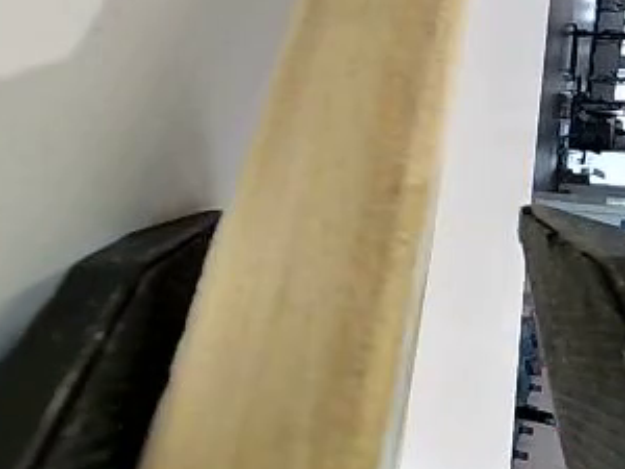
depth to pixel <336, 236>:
2.9 in
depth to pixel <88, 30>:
3.3 in
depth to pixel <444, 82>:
3.4 in
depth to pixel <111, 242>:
3.2 in
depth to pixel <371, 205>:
3.0 in
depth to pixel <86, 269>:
3.0 in
